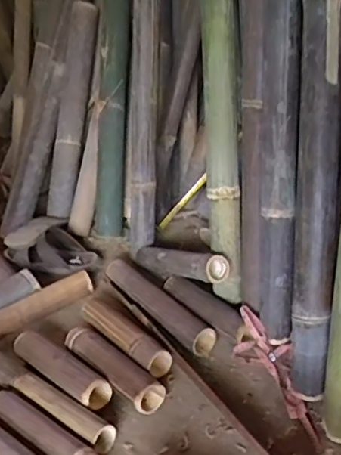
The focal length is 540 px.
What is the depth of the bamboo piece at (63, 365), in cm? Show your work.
Opposite edges: (18, 334), (107, 403)
Actual size ≈ 21.1 cm
Apparent size = √((107 − 18)² + (403 − 334)²) = 113 px
Distance from the camera = focal length × actual size / apparent size = 540 × 21.1 / 113 = 100.8 cm
